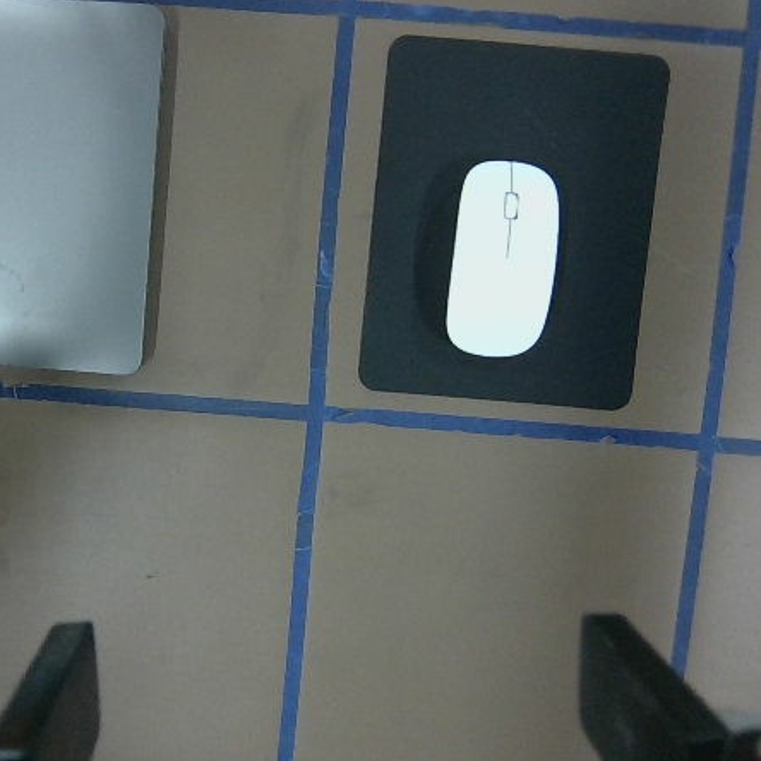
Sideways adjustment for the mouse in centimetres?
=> right 11.9cm
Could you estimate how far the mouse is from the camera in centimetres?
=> 45.1cm
